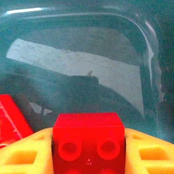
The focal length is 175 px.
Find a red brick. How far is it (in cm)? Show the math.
Location: (88, 140)
Endpoints: (53, 145), (124, 145)
Apparent size = 124 - 53 = 71 px
Actual size ≈ 3.0 cm
Depth = focal length · actual size / apparent size = 175 · 3.0 / 71 = 7.4 cm
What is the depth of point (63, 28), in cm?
13.0
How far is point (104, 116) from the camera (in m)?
0.085
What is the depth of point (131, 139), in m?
0.076
